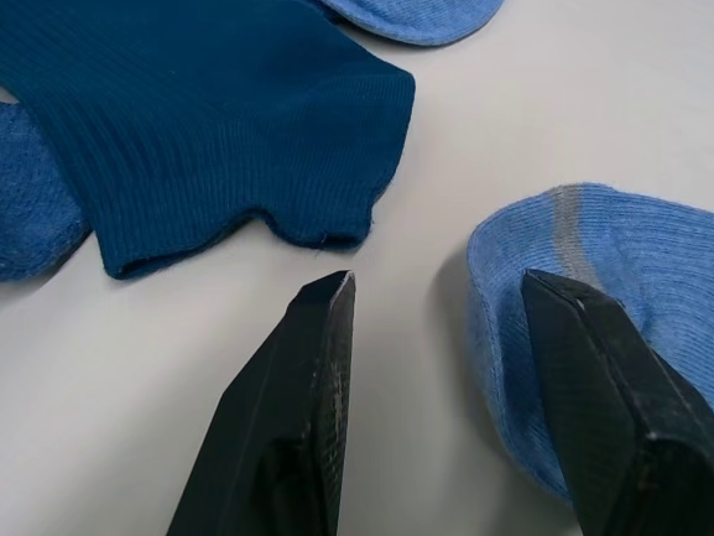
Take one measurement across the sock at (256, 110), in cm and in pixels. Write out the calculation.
Physical size: about 9.5 cm
Opposite edges: (31, 110), (410, 110)
Size in pixels = 410 - 31 = 379 px
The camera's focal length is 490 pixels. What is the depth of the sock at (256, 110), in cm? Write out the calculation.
Distance from the camera = focal length * physical size / size in pixels = 490 * 9.5 / 379 = 12.3 cm
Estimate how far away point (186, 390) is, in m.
0.095
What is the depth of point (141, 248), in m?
0.104
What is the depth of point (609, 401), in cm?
6.2
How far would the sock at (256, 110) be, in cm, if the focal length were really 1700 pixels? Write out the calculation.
Distance from the camera = focal length * physical size / size in pixels = 1700 * 9.5 / 379 = 42.6 cm
